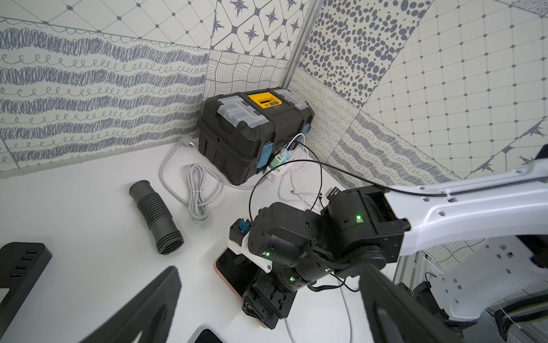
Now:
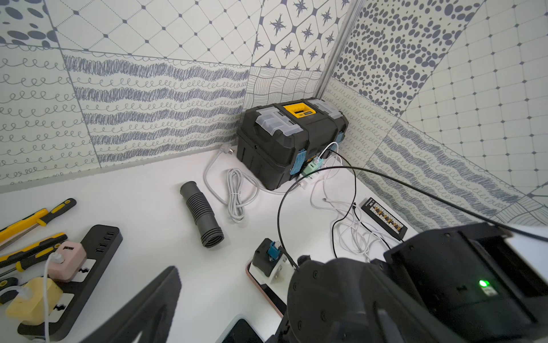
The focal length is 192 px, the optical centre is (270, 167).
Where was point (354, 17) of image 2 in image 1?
[318, 4]
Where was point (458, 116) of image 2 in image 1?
[411, 109]
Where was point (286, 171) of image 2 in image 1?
[253, 164]
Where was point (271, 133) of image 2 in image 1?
[235, 124]
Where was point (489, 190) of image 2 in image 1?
[434, 176]
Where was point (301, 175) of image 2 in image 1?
[269, 168]
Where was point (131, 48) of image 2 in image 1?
[47, 15]
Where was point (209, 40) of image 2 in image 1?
[156, 14]
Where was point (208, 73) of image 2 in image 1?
[158, 55]
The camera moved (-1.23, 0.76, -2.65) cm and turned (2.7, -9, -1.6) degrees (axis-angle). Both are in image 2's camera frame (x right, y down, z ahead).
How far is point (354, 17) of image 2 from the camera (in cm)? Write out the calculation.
Same point in image 1: (318, 4)
Lens distortion: small, but non-square pixels can throw off triangulation
Estimated depth ≈ 72.4 cm
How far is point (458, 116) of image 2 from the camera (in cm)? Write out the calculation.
Same point in image 1: (411, 109)
Lens distortion: small
With the camera's turn undone = (411, 109) rotated by (-2.7, 9, 1.6) degrees = (463, 116)
Disparity in x = 463 − 458 = 5 px, too small to triangulate
Estimated depth ≈ 56.1 cm
